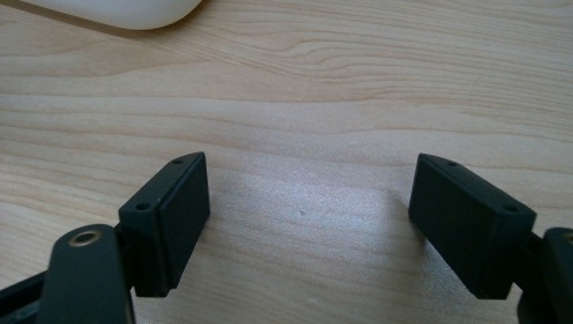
How far is the surface at <370, 297> from where the picture was taken in centimetres? No need to be exact.
9
Is the surface at <403, 277> located more distant from the camera compared to the surface at <275, 73>?
No
Compute the depth of the surface at <165, 280> in camera coordinates. I need it in centimetres. No need to be exact.
6
distance the surface at <535, 68> and the surface at <403, 277>
I need it in centimetres. No need to be exact.
12
Is the camera more than 8 centimetres away from the surface at <220, 135>?
Yes
the depth at the surface at <535, 68> in centimetres? No need to be exact.
14
